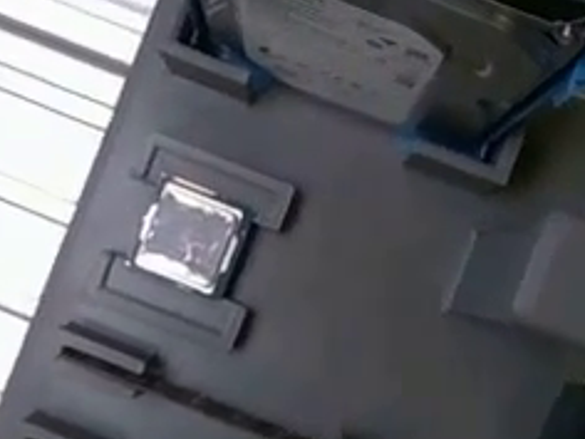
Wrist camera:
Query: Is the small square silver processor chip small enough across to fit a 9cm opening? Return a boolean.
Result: true
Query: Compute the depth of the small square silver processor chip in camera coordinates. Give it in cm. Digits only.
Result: 35.5
